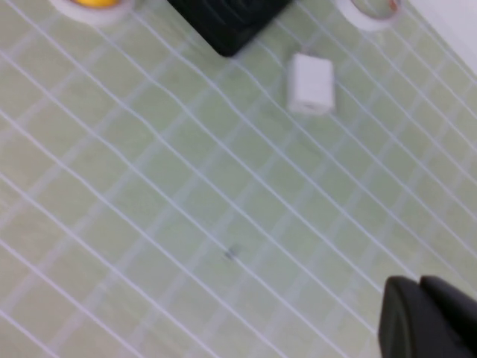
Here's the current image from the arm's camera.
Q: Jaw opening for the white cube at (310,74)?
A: Best guess: 4.8 centimetres.
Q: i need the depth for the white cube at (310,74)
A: It's 47.3 centimetres away.
